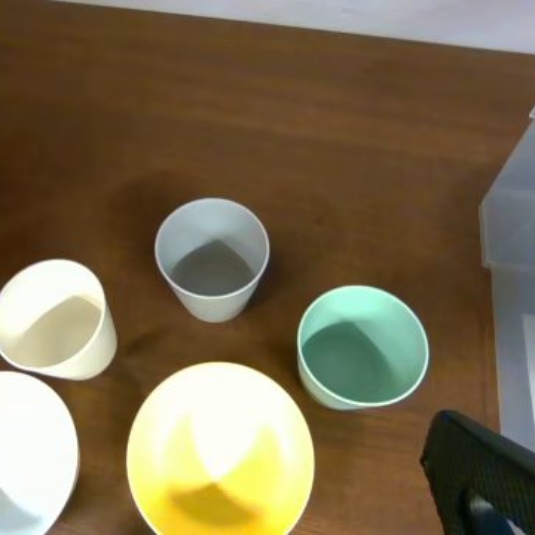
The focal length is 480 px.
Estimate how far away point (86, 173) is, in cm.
47.1
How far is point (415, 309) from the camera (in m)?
0.390
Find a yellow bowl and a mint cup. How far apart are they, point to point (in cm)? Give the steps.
Yellow bowl: at (220, 452), depth ~ 35.3 cm
Mint cup: at (363, 336), depth ~ 36.5 cm
Difference in the image plane ~ 13.7 cm
Depth difference = 36.5 - 35.3 = 1.2 cm
Straight-line distance = sqrt(difference in the image plane**2 + depth difference**2) = sqrt(13.7**2 + 1.2**2) = 13.8 cm
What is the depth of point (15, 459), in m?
0.361
